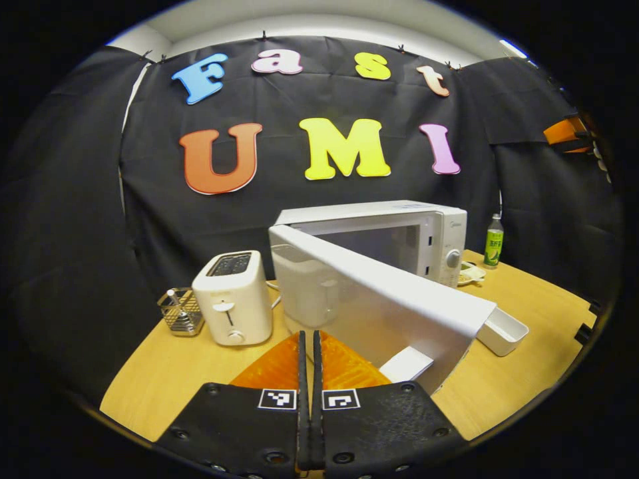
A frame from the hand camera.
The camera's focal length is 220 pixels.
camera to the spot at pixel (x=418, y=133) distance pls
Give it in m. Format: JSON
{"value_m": 0.753}
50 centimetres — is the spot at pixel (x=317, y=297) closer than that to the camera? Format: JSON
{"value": true}
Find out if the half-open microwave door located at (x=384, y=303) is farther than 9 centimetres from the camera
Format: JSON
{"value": true}
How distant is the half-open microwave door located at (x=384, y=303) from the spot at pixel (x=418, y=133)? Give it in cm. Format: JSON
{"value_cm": 93.8}
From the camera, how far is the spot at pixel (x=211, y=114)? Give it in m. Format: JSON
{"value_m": 0.586}
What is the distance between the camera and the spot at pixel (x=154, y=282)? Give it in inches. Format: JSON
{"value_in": 24.7}
